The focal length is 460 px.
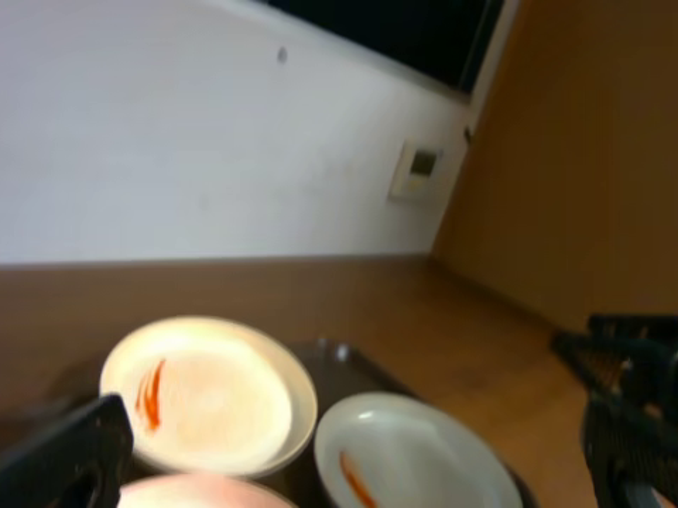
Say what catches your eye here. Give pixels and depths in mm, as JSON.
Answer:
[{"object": "back plate", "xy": [205, 395], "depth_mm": 427}, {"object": "grey-green plate", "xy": [407, 452], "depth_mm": 446}]

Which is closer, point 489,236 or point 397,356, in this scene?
point 397,356

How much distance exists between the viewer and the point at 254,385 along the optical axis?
0.459 metres

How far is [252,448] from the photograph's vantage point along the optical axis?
39.6cm

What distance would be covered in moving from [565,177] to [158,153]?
788 millimetres

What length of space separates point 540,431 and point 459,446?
0.155 meters

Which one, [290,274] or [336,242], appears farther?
[336,242]

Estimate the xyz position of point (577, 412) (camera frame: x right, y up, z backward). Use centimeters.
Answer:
(33.4, -22.3, -62.5)

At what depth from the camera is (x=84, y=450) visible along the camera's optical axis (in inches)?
3.20

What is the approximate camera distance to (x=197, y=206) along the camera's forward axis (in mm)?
704

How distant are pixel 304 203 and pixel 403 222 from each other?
0.313 metres

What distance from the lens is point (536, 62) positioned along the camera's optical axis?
0.986m

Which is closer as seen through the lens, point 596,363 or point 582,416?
point 596,363

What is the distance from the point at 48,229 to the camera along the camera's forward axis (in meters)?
0.582

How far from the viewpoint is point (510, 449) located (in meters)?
0.504

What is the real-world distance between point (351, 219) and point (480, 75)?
1.504ft

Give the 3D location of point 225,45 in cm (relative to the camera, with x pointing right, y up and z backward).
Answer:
(-15.4, 28.3, -62.8)

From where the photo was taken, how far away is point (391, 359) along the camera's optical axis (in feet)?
2.047
